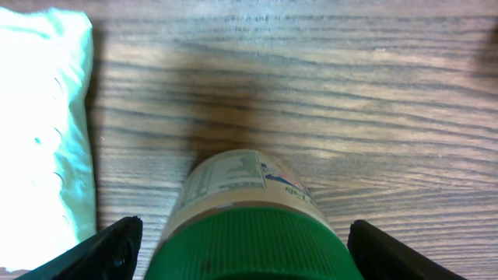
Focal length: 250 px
Operator: In a depth image where larger numbers mean farther from the camera, which would have the smaller value, the teal packet near (39, 124) or the green ribbed cap near (249, 249)?
[A] the teal packet
[B] the green ribbed cap
Robot: [B] the green ribbed cap
Operator: If someone looked at this image through the back of the sheet, on which side of the teal packet near (39, 124) would they see the green ribbed cap near (249, 249), right or left?
[A] right
[B] left
Robot: [B] left
Operator: If depth keying removed only the more distant of the green ribbed cap near (249, 249) and the teal packet near (39, 124), would the teal packet near (39, 124) disappear from the picture?
[A] no
[B] yes
Robot: [B] yes
Operator: Suppose the teal packet near (39, 124) and the green ribbed cap near (249, 249) swapped spots. In the image, which side of the green ribbed cap near (249, 249) would the teal packet near (39, 124) then be on: left or right?
[A] left
[B] right
Robot: [B] right
